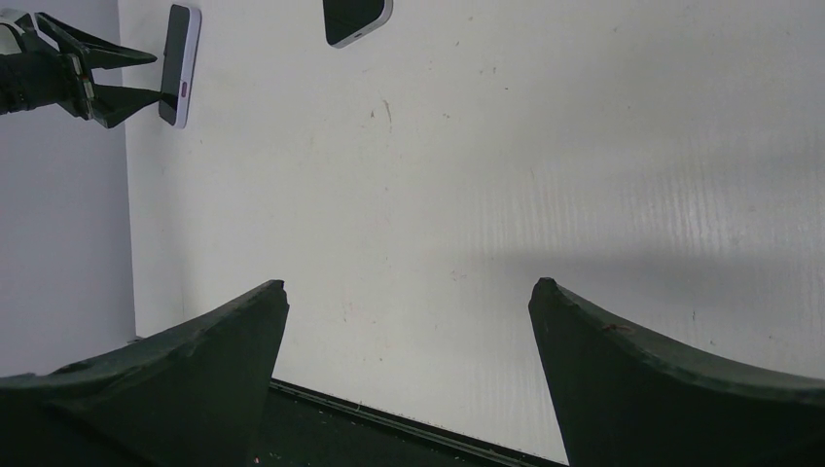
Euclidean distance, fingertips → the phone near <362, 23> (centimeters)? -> approx 25.9 cm
